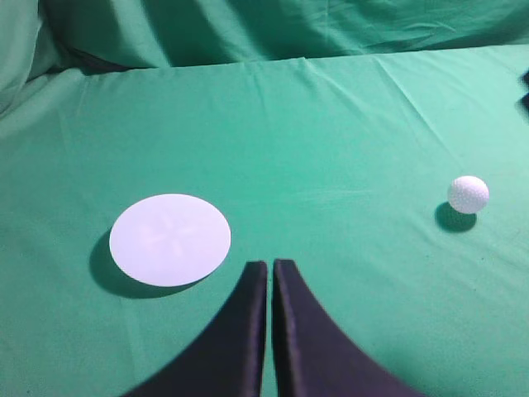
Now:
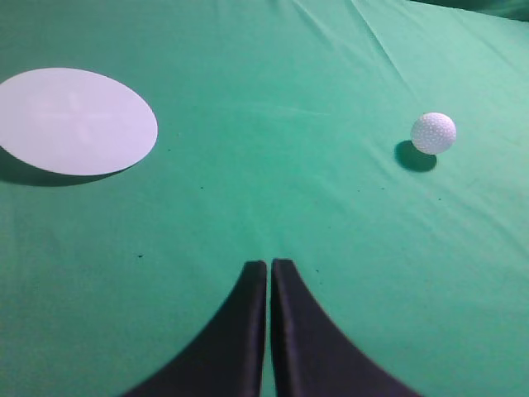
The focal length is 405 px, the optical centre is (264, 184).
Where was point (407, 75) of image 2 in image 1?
[443, 133]
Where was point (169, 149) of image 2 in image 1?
[240, 249]
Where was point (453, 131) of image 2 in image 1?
[484, 190]
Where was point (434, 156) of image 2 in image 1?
[473, 214]
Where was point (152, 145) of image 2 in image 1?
[228, 248]
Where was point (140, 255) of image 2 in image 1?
hidden
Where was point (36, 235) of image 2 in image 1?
[156, 339]
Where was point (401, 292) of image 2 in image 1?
[450, 356]
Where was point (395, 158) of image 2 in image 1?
[436, 222]
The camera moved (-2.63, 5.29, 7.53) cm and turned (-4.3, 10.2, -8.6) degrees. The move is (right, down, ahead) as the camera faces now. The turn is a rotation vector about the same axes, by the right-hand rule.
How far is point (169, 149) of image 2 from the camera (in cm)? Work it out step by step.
Match in image 1: (240, 249)
Lens distortion: small
With the camera's turn undone = (240, 249) rotated by (4.3, -10.2, 8.6) degrees = (159, 210)
Disparity in y = 210 - 149 = 61 px
Pixels from centre = 210 - 184 = 26 px
Depth = (focal length · move down - pixels from centre · move ahead) / disparity = (405 · 5.29 - 26 · 7.53) / 61 = (2142.45 - 195.78) / 61 = 1946.67 / 61 = 31.9 cm
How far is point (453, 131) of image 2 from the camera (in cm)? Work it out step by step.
Match in image 1: (484, 190)
Lens distortion: small
With the camera's turn undone = (484, 190) rotated by (4.3, -10.2, 8.6) degrees = (397, 186)
Disparity in x = 397 - 453 = -56 px
Pixels from centre = 397 - 264 = 133 px
Depth = (focal length · move right - pixels from centre · move ahead) / disparity = (405 · (-2.63) - 133 · 7.53) / (-56) = (-1065.15 - 1001.49) / (-56) = -2066.64 / (-56) = 36.9 cm
